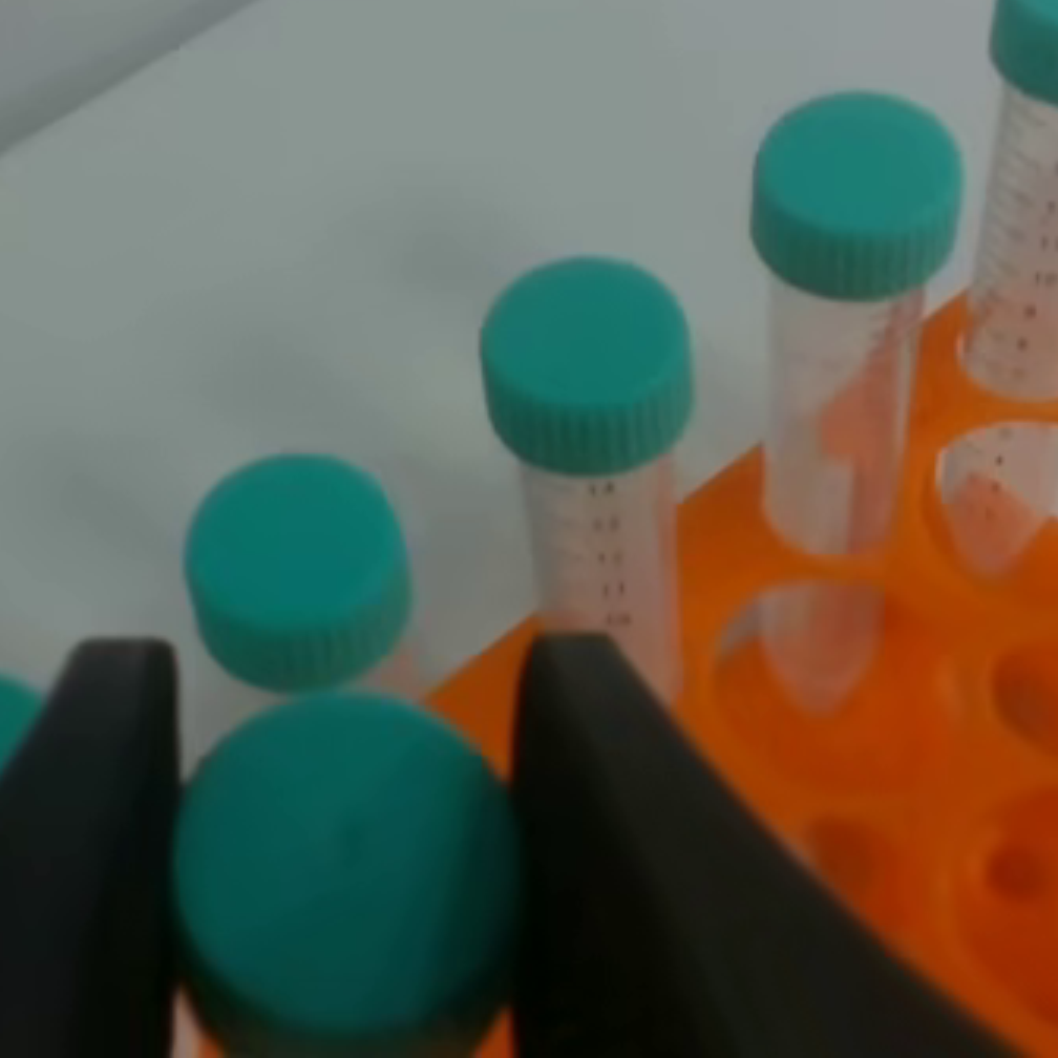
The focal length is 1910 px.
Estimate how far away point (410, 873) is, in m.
0.102
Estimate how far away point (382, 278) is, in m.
0.396
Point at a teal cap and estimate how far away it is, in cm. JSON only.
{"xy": [360, 961], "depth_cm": 9.9}
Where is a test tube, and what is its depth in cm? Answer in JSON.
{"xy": [606, 351], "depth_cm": 15.9}
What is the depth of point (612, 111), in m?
0.421
